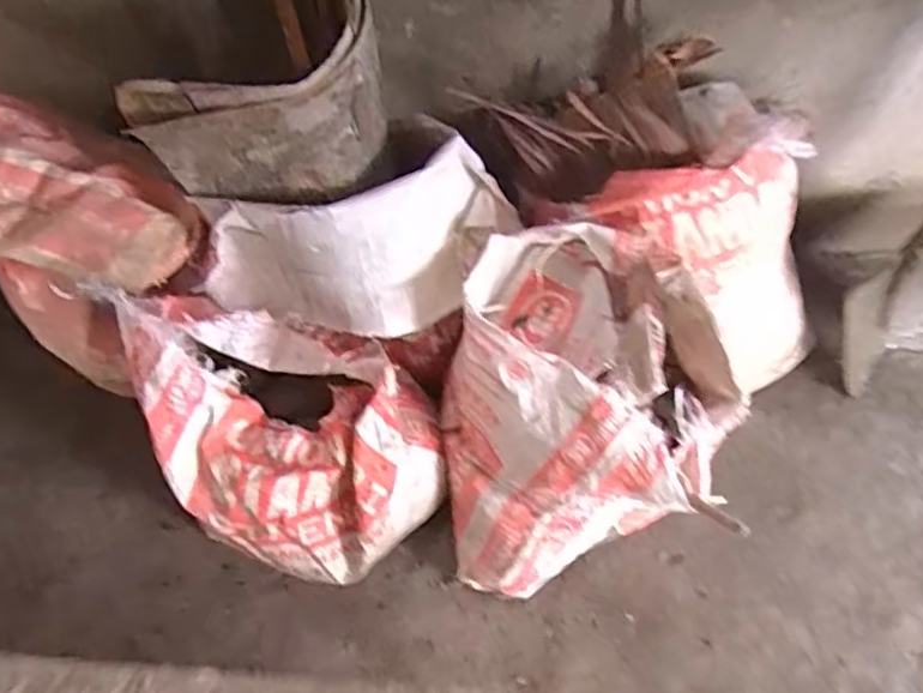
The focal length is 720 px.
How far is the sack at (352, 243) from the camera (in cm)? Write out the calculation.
Edges: (215, 300), (516, 211)
Real size ≈ 32.9 cm
Apparent size = √((516 − 215)² + (300 − 211)²) = 314 px
Distance from the camera = focal length × real size ÷ apparent size = 720 × 32.9 ÷ 314 = 75.4 cm
